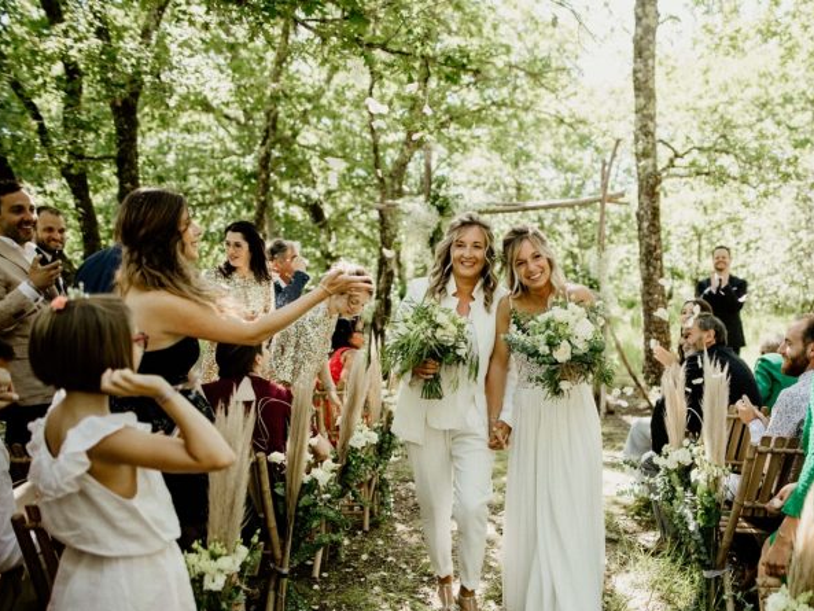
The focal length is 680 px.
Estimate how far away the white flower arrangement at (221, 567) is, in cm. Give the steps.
Endpoints: (185, 554), (248, 554)
Physical span ≈ 27.7 cm
Apparent span = 248 − 185 = 63 px
Distance from the camera = focal length × physical span ÷ apparent span = 680 × 27.7 ÷ 63 = 299.0 cm
